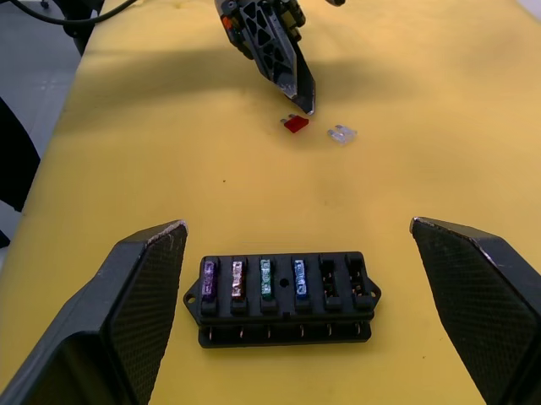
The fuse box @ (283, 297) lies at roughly 180 mm from the camera.
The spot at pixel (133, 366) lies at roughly 65 mm from the camera.
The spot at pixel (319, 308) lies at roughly 176 mm from the camera.
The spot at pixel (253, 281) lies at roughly 187 mm from the camera.
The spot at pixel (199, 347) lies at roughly 186 mm from the camera.
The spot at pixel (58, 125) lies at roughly 301 mm from the camera.
